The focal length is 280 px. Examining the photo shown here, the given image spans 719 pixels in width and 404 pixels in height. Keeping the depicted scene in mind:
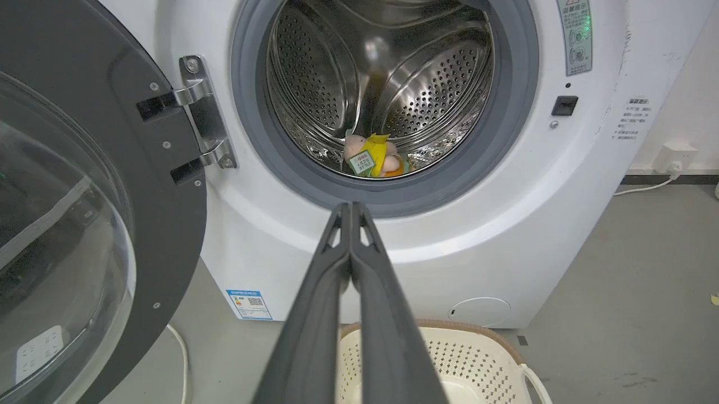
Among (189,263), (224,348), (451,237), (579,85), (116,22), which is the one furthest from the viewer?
(224,348)

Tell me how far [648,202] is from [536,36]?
0.984 metres

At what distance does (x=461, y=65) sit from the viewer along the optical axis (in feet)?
1.917

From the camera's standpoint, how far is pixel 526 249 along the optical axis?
1.325ft

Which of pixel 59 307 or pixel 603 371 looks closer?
pixel 59 307

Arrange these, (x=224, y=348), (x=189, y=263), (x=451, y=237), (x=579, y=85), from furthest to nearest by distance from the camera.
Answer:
(x=224, y=348), (x=451, y=237), (x=189, y=263), (x=579, y=85)

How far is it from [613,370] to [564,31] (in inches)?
24.60

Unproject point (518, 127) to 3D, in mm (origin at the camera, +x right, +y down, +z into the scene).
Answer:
(190, -80, 315)

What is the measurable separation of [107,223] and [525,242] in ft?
1.637

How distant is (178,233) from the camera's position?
0.319 metres

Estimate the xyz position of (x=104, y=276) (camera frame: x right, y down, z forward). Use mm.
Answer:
(-245, 79, 258)

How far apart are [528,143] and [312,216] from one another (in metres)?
0.310

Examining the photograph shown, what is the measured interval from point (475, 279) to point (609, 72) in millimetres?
332

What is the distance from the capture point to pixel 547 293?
46.6 cm

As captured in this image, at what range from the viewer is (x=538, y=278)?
44.1 centimetres

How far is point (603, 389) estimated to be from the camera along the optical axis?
1.542ft

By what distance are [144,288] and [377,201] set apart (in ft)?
1.002

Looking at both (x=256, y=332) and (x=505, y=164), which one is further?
(x=256, y=332)

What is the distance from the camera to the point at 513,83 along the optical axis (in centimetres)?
28.5

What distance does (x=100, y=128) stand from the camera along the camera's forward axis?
0.758 ft

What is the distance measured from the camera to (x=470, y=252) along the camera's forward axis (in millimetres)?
415

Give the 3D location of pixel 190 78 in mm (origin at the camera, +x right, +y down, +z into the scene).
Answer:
(-187, -133, 303)

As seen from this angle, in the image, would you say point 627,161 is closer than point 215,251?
Yes
